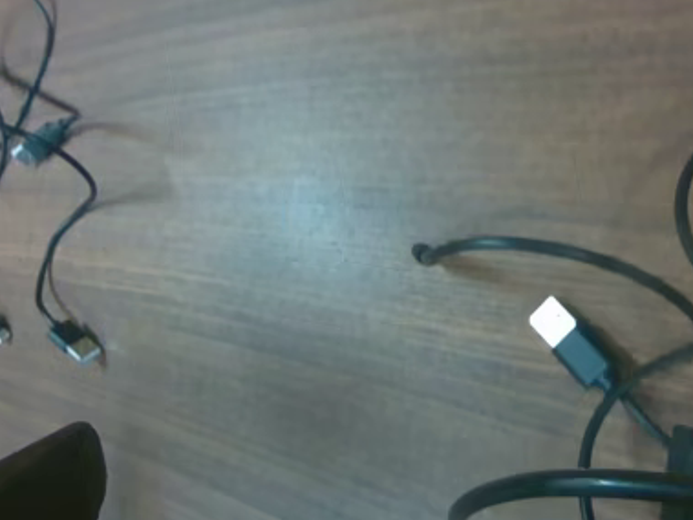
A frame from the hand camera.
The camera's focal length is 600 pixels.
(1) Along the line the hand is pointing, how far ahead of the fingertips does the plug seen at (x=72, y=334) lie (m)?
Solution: around 0.206m
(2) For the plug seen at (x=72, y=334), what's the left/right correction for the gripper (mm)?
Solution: 182mm to the left
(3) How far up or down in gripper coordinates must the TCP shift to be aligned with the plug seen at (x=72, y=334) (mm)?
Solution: 115mm down
